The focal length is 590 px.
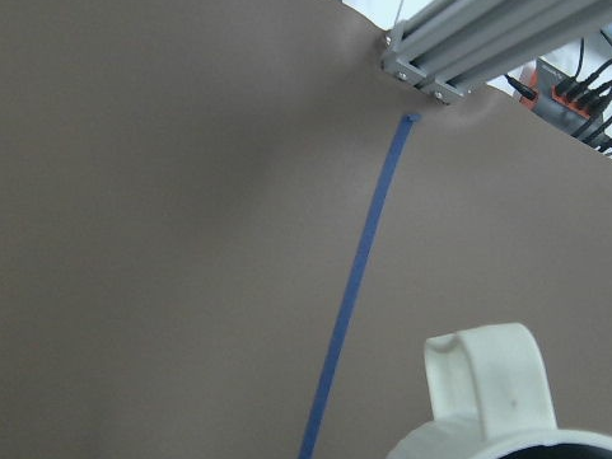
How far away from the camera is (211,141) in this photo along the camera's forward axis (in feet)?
1.313

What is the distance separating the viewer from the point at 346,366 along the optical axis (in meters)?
0.422

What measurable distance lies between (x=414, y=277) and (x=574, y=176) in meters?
0.182

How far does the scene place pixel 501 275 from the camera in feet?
1.550

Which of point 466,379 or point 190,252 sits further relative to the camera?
point 190,252

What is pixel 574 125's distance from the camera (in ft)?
1.949

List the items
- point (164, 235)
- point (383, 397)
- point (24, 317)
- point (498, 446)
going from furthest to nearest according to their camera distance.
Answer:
point (383, 397) > point (164, 235) > point (24, 317) > point (498, 446)

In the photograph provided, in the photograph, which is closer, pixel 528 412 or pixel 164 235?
pixel 528 412

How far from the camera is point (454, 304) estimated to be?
456mm

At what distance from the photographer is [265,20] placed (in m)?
0.418

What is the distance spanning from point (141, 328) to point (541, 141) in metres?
0.351

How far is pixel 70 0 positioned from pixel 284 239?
19.7cm

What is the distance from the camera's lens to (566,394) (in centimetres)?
48.7

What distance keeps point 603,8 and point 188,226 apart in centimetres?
27.2

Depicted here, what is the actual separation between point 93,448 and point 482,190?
0.336m

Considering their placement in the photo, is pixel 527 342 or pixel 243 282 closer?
pixel 527 342

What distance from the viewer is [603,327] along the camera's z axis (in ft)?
1.659

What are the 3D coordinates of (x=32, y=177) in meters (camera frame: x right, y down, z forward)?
(-0.161, -0.030, 0.363)

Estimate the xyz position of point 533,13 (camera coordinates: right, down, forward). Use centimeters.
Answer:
(12.6, -12.0, 32.6)

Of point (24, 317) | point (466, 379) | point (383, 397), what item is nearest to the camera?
point (466, 379)

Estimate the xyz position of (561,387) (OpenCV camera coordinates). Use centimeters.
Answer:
(21.8, 13.5, 48.6)

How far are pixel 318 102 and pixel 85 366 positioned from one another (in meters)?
0.233

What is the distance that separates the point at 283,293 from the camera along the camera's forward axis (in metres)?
0.410
